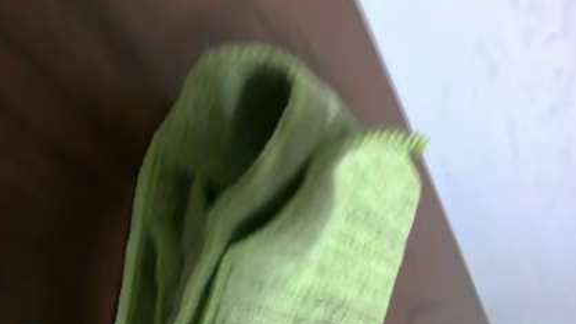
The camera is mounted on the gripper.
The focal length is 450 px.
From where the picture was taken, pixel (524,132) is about 33.7 centimeters away.
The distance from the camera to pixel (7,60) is 10.5 centimeters.
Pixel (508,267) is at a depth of 53.5 centimeters.
